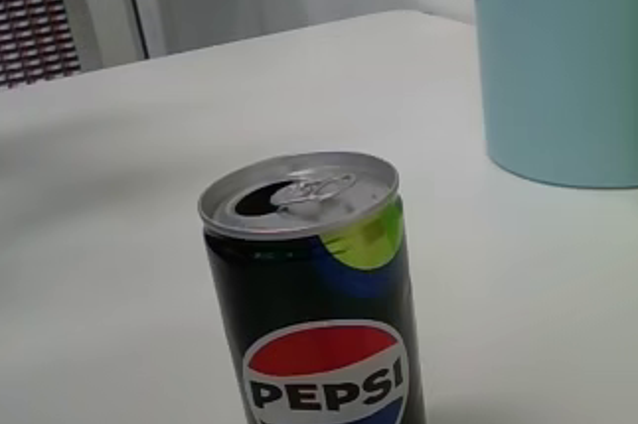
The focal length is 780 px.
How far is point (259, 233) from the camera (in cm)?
18.1
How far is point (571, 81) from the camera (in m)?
0.399
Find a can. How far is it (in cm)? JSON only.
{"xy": [313, 284], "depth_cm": 18.3}
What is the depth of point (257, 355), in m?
0.194
